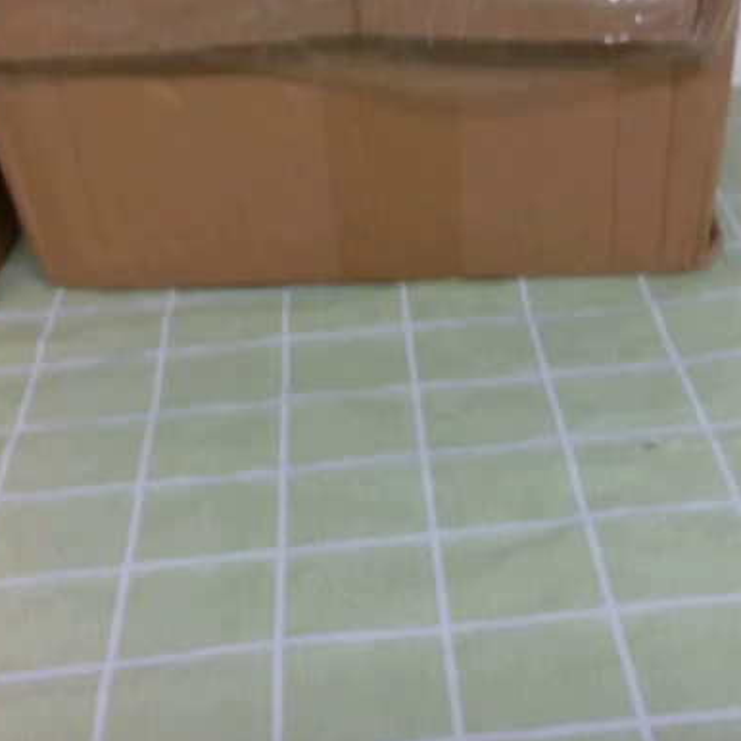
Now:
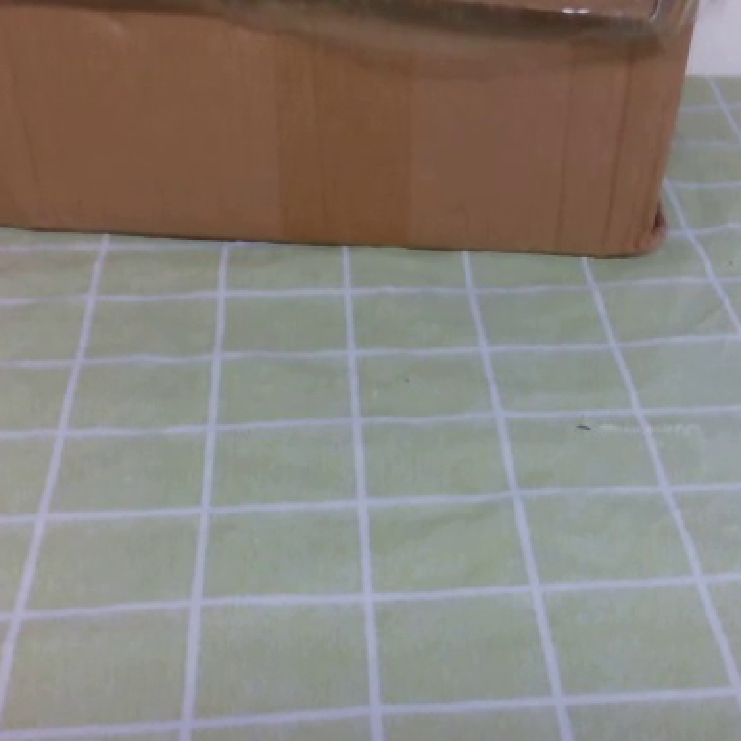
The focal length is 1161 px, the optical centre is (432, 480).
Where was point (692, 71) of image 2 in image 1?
[739, 84]
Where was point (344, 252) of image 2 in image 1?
[402, 288]
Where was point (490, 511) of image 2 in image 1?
[562, 535]
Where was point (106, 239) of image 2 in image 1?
[172, 293]
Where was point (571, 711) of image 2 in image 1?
[655, 731]
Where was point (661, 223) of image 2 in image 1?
[717, 236]
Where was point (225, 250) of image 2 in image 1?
[286, 295]
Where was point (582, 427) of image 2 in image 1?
[649, 445]
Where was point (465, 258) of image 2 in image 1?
[522, 285]
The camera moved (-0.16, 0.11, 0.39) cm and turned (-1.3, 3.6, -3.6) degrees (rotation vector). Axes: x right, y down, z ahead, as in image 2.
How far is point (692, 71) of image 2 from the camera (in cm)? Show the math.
In image 1: (739, 84)
Lens distortion: small
With the camera's turn undone = (739, 84) rotated by (1.3, -3.6, 3.6) degrees = (689, 78)
Parallax in y = 78 - 71 = 7 px, too small to triangulate
Depth by eye ≈ 61.3 cm
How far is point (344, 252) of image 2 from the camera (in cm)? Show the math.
In image 1: (402, 288)
Lens distortion: small
With the camera's turn undone = (402, 288) rotated by (1.3, -3.6, 3.6) degrees = (342, 256)
Parallax in y = 256 - 252 = 4 px, too small to triangulate
Depth by eye ≈ 47.4 cm
